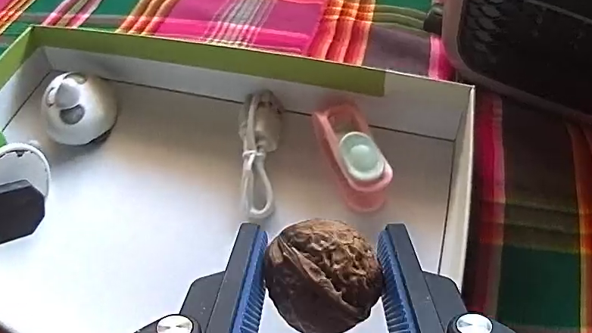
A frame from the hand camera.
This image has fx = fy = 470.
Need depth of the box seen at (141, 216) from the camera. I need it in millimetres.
185

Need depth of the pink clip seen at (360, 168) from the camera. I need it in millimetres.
172

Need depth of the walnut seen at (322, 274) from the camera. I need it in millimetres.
101

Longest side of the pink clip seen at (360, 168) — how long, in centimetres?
4.6

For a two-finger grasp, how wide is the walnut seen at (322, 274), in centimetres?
2.7

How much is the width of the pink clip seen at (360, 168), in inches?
0.8

